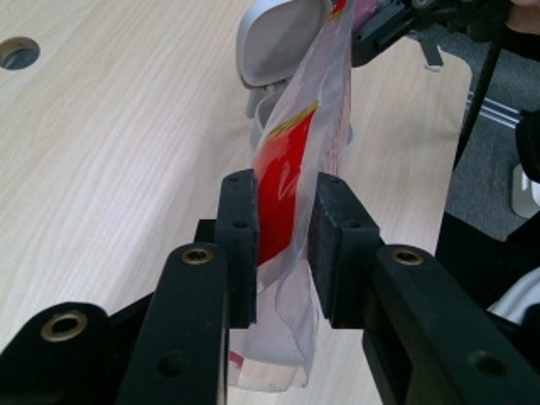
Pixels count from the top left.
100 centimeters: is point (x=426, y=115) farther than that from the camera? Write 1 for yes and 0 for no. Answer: 0
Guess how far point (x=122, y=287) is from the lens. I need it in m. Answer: 0.329 meters
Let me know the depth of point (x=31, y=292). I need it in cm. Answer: 31.6 centimeters
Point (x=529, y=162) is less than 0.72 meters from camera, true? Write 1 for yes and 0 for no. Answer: 1
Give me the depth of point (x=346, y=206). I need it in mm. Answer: 91 millimeters
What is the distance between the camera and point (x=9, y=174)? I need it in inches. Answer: 13.9 inches
